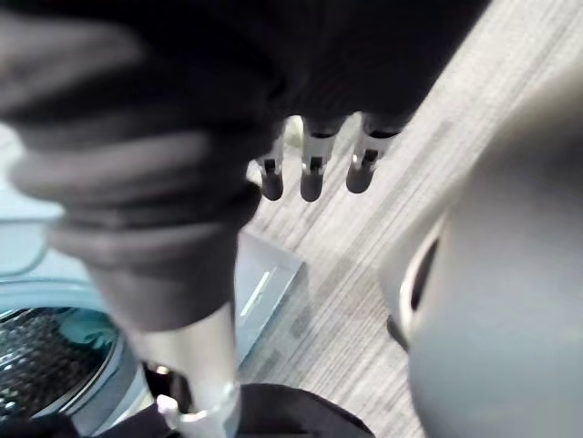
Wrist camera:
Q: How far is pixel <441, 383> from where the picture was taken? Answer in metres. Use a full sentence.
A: Seen from the camera, pixel <441, 383> lies at a depth of 0.071 metres.
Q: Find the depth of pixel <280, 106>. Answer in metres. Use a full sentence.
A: The depth of pixel <280, 106> is 0.061 metres.
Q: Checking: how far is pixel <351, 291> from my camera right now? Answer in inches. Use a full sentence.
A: Pixel <351, 291> has a depth from the camera of 21.6 inches.
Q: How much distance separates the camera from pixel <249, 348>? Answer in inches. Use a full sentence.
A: The z-distance from the camera to pixel <249, 348> is 23.8 inches.
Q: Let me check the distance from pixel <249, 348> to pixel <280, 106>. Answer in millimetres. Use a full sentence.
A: Pixel <249, 348> and pixel <280, 106> sit about 619 millimetres from each other.
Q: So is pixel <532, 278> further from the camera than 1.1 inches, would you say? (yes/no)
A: Yes
